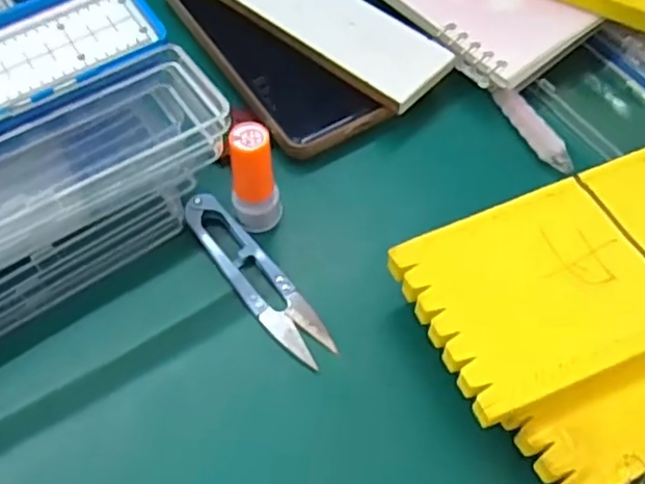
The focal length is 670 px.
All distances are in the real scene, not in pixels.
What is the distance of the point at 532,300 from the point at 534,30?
0.170 meters

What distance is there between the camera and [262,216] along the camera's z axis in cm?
32.0

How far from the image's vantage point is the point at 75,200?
0.931ft

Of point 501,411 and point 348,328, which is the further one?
point 348,328

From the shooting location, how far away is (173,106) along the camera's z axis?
11.51 inches

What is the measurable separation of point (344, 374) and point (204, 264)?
8.4 cm

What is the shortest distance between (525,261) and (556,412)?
61 mm

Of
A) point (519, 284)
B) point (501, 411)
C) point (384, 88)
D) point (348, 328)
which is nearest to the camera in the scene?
point (501, 411)

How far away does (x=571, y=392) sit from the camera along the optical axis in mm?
262

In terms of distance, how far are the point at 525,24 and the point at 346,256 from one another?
0.162 metres

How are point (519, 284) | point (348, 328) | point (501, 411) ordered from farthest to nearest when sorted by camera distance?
point (348, 328) > point (519, 284) > point (501, 411)

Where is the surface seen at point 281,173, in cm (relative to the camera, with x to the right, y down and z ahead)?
(-2.1, -3.5, 34.6)

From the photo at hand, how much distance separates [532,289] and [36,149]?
8.32 inches

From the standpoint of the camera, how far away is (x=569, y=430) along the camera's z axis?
0.255 meters

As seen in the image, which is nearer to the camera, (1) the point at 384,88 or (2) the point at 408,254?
(2) the point at 408,254

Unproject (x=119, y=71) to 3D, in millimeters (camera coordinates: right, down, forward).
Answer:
(-85, -72, 274)

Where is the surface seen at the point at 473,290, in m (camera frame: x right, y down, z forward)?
(0.060, 0.019, 0.272)

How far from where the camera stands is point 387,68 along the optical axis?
1.170ft

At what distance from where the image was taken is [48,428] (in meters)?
0.282

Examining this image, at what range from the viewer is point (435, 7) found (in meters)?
0.380

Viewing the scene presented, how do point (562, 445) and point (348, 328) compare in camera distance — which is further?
point (348, 328)

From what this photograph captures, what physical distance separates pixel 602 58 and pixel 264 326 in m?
0.248

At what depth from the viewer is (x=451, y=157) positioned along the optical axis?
1.192 ft
